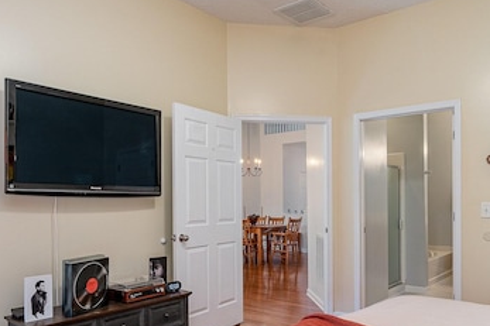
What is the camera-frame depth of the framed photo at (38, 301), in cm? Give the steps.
Edge pixels: (37, 275), (38, 320)
Real span across the view ~ 26.5 cm
Apparent span = sqrt((38 - 37)**2 + (320 - 275)**2) = 45 px
Focal length ~ 420 px
Depth = focal length * real span / apparent span = 420 * 26.5 / 45 = 247.3 cm
